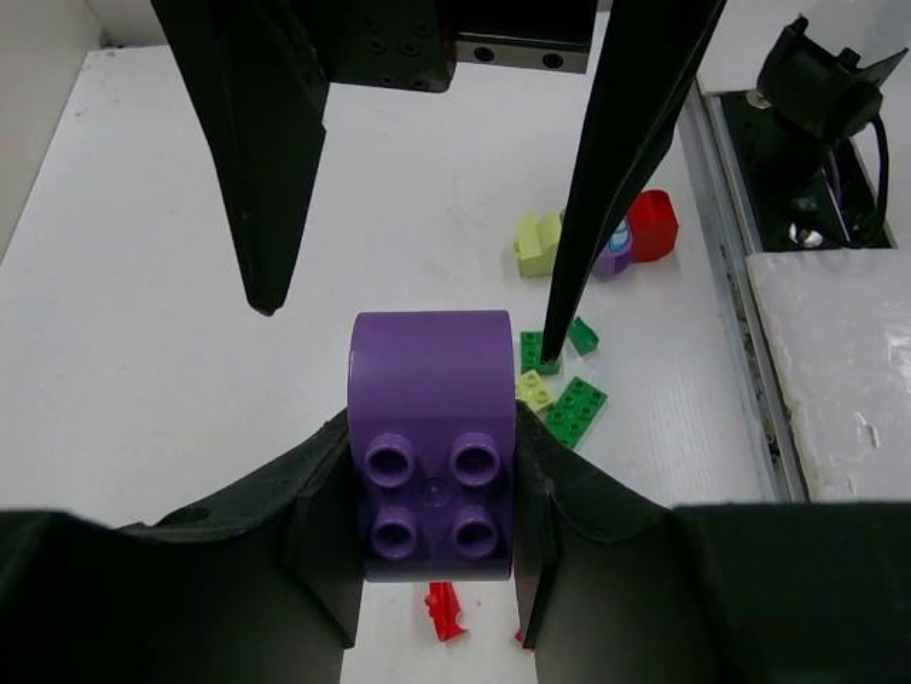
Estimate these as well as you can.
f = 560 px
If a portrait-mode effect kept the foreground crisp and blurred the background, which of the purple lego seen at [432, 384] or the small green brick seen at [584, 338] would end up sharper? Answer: The purple lego.
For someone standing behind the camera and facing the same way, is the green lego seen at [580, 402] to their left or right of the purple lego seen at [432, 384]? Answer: Right.
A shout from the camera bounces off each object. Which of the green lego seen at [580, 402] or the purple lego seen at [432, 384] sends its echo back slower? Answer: The green lego.
